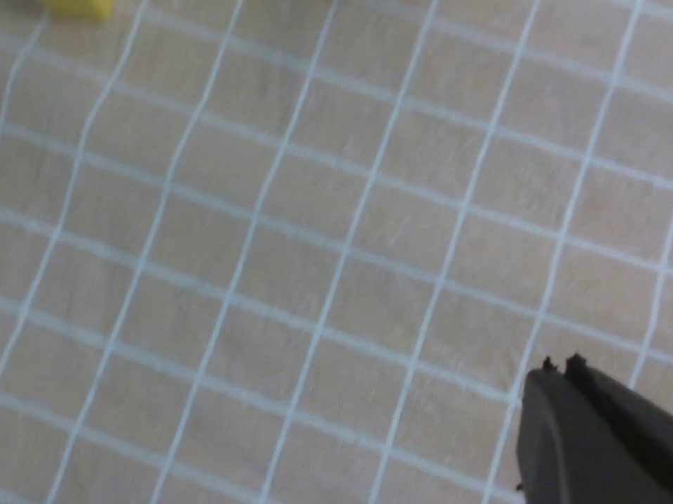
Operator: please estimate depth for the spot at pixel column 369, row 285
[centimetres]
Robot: Looks like 30 cm.
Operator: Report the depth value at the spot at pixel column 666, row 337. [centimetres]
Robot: The spot at pixel column 666, row 337 sits about 29 cm away.
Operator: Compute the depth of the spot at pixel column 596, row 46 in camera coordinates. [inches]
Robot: Approximately 12 in.
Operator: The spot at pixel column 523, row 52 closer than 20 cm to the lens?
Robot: Nope
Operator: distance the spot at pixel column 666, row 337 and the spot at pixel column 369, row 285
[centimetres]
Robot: I get 13 cm.
